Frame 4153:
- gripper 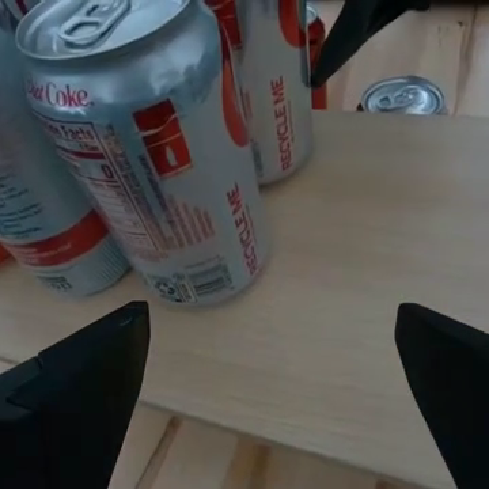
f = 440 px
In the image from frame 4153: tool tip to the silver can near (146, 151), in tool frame left: 3.6 centimeters, up: 3.8 centimeters, forward: 3.2 centimeters
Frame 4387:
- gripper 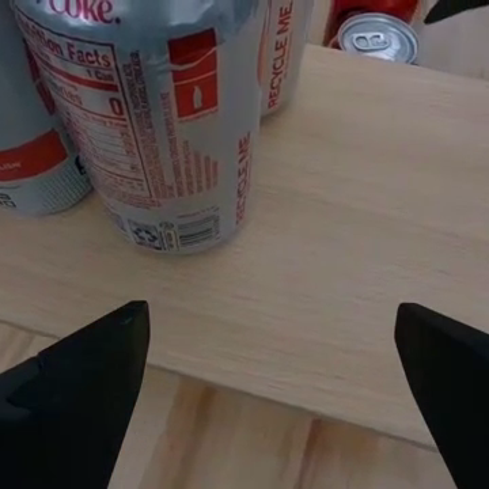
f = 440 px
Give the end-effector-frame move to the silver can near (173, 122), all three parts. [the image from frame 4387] left: 2.7 centimeters, up: 4.7 centimeters, forward: 2.1 centimeters
